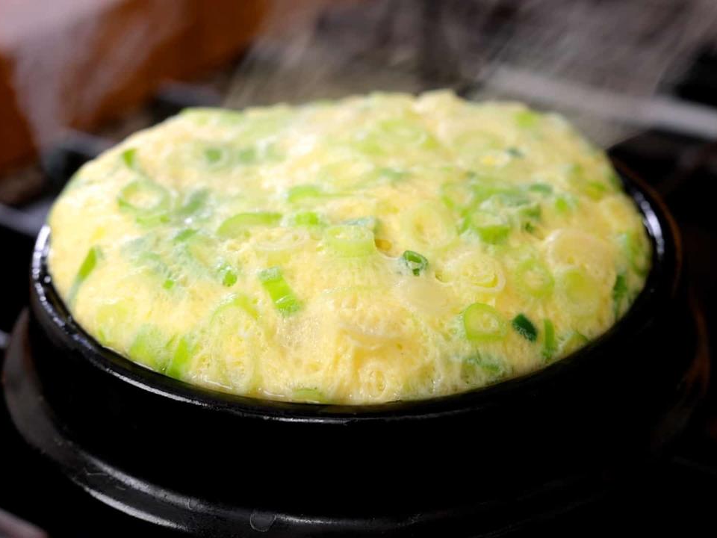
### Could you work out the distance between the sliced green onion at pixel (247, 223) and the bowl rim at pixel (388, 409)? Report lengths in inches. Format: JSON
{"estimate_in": 2.4}

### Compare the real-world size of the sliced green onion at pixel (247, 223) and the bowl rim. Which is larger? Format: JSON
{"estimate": "bowl rim"}

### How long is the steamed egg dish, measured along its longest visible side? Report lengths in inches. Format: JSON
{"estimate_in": 5.2}

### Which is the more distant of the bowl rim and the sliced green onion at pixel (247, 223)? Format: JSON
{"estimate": "sliced green onion"}

